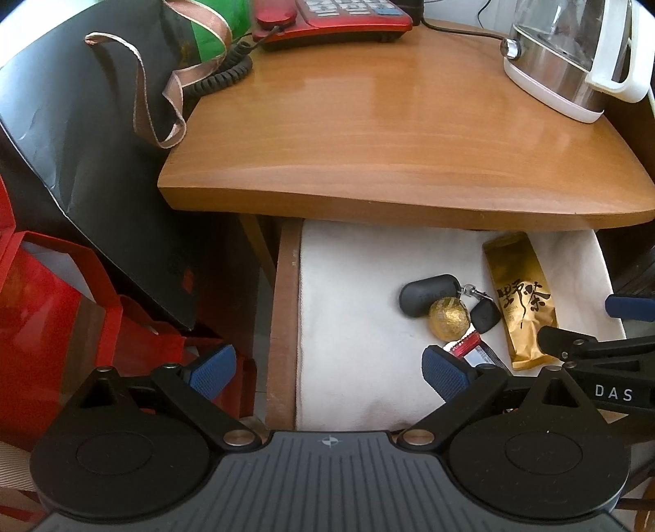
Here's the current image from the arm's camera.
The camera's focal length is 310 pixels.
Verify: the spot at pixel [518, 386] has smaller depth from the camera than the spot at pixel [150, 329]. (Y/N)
Y
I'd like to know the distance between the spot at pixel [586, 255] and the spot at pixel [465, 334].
15 centimeters
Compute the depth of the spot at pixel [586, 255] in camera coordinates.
21 centimeters
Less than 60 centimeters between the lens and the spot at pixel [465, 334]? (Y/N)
Y
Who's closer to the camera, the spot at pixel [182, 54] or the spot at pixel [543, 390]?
the spot at pixel [543, 390]
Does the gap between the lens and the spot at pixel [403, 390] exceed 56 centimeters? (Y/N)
N
